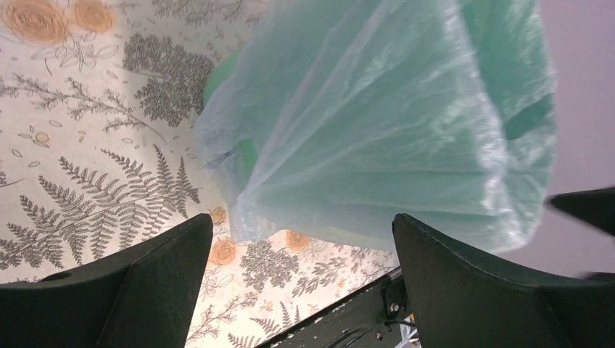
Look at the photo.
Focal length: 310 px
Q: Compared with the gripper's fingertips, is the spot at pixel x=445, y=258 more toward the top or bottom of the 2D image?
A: The spot at pixel x=445, y=258 is nearer the bottom of the 2D image than the gripper's fingertips.
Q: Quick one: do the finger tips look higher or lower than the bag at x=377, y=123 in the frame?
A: In the frame, the finger tips appear lower than the bag at x=377, y=123.
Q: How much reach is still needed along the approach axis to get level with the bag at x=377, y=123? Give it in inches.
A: 1.7 in forward.
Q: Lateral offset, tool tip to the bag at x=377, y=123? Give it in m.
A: I'd say 0.037 m right.
